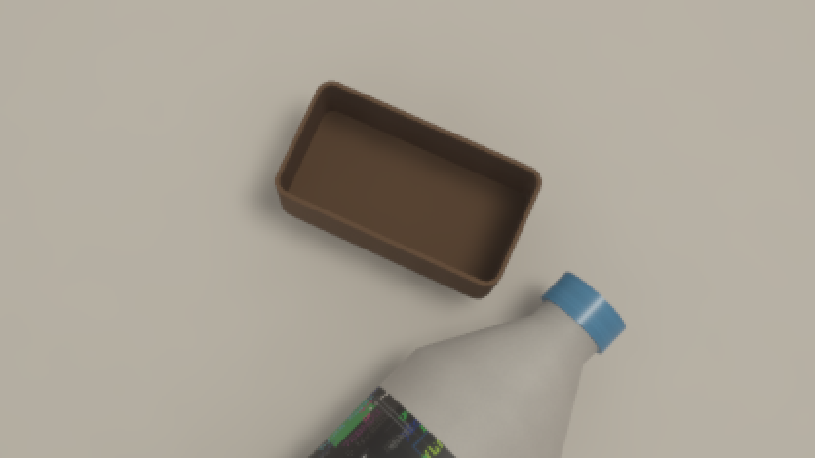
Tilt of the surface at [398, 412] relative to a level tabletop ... 42 deg
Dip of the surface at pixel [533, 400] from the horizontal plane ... 33 deg
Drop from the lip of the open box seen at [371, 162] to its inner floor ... 4.3 centimeters
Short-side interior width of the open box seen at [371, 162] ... 4.5 centimeters
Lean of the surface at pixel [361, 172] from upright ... 90 deg
